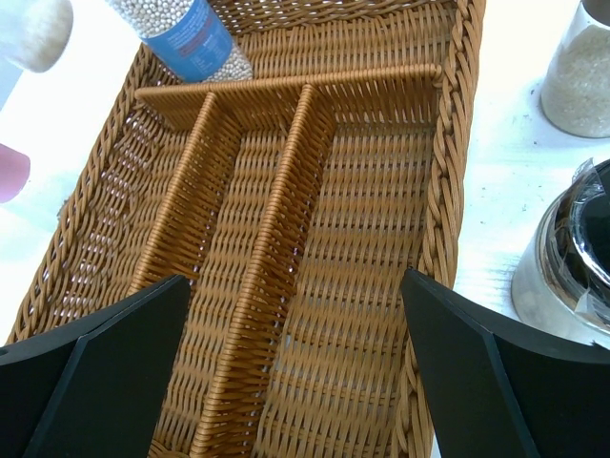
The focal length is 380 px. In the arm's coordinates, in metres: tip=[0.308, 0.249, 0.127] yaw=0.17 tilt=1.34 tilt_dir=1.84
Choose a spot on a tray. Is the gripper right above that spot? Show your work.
Tray: pixel (291, 188)
Spot straight below the gripper: (361, 325)
Offset right in the image ≈ -0.027 m
Offset up in the image ≈ 0.081 m
Image right, in the arm's axes = (cos(yaw), sin(yaw)) = (cos(0.17), sin(0.17)) = (0.986, 0.169)
Image up, in the arm's axes = (-sin(yaw), cos(yaw)) = (-0.169, 0.986)
Move = offset right · image right + offset up · image up = -0.027 · (0.986, 0.169) + 0.081 · (-0.169, 0.986) = (-0.040, 0.075) m
Target = tip + move = (0.308, 0.249) + (-0.040, 0.075) = (0.268, 0.324) m
Distance to move = √((-0.040)² + 0.075²) = 0.085 m
Lined up (within 0.02 m)? 0.085 ≥ 0.02, so no
